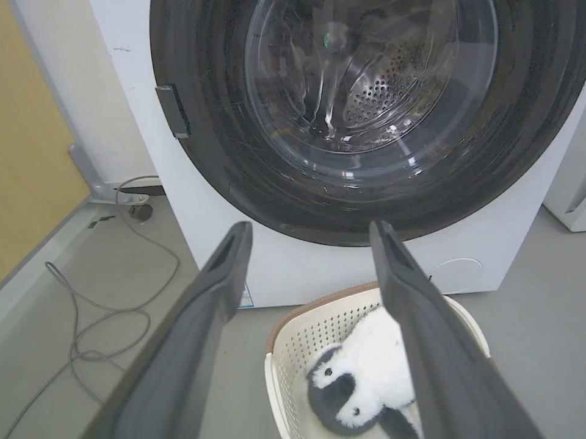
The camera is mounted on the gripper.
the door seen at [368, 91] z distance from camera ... 40.8 centimeters
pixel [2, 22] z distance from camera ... 73.2 centimeters
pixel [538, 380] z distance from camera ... 48.7 centimeters
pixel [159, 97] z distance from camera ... 34.4 centimeters
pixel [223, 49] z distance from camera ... 33.8 centimeters
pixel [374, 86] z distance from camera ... 40.3 centimeters
